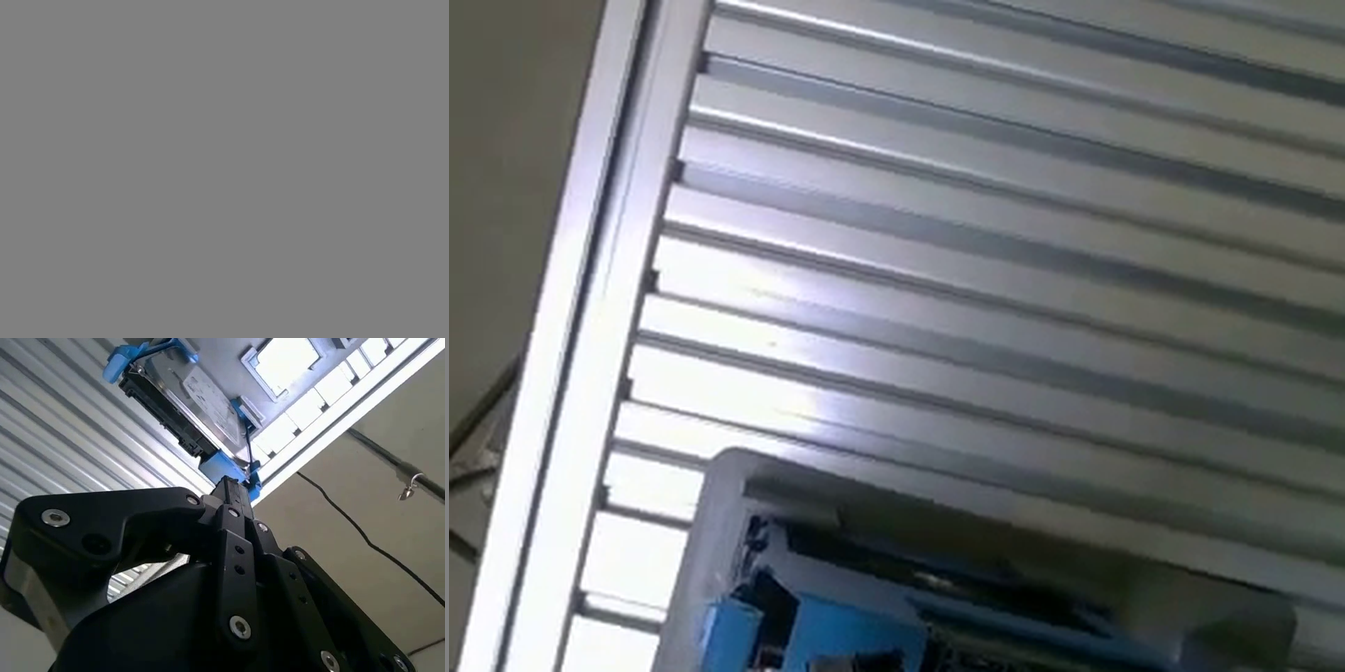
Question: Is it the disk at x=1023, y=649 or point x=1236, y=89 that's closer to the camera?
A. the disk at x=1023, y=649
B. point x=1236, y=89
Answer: A. the disk at x=1023, y=649

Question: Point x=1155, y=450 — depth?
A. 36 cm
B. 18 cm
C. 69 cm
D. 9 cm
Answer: A. 36 cm

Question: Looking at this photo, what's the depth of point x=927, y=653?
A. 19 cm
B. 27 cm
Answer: A. 19 cm

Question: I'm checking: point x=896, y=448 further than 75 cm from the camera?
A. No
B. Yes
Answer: A. No

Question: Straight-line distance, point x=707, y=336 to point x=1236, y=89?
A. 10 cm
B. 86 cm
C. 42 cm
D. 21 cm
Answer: D. 21 cm

